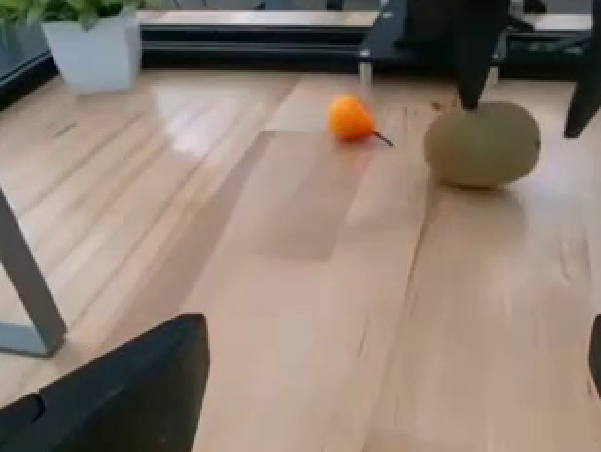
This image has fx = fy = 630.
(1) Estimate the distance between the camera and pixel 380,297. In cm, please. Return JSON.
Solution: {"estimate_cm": 32.2}
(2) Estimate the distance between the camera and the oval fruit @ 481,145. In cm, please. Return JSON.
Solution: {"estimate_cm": 36.6}
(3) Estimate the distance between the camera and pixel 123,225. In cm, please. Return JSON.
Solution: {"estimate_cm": 40.5}
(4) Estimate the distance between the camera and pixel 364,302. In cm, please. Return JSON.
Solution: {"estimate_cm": 32.0}
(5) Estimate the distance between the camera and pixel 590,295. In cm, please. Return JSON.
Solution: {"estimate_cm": 30.6}
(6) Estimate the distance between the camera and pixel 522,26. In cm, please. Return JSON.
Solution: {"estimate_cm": 55.4}
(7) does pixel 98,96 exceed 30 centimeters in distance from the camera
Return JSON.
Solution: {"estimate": true}
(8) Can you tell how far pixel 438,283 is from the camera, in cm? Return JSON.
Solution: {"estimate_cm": 32.6}
